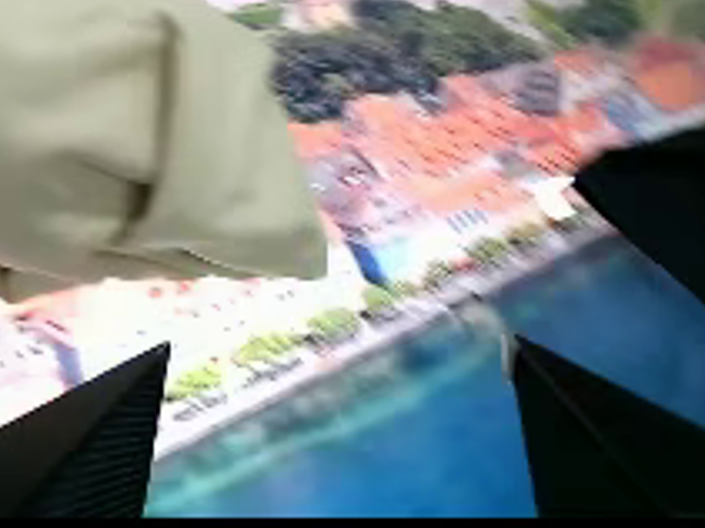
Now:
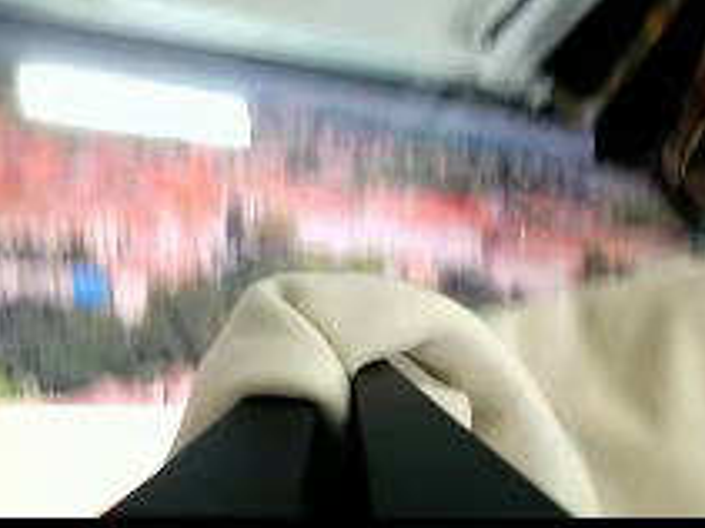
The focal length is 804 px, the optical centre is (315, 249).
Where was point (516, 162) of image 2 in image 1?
out of view
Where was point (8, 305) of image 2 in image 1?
out of view
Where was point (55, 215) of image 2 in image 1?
out of view
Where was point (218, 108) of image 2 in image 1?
out of view
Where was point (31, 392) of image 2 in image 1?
out of view
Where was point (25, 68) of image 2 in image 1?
out of view
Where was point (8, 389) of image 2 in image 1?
out of view
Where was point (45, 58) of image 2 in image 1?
out of view
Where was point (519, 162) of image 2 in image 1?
out of view
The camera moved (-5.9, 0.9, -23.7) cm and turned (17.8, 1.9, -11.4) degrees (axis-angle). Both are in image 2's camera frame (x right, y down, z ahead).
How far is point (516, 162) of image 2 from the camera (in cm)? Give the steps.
Match in image 1: out of view, so can't triangulate
Depth ≈ 117.4 cm
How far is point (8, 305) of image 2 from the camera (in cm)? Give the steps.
Match in image 1: out of view, so can't triangulate
Depth ≈ 68.9 cm
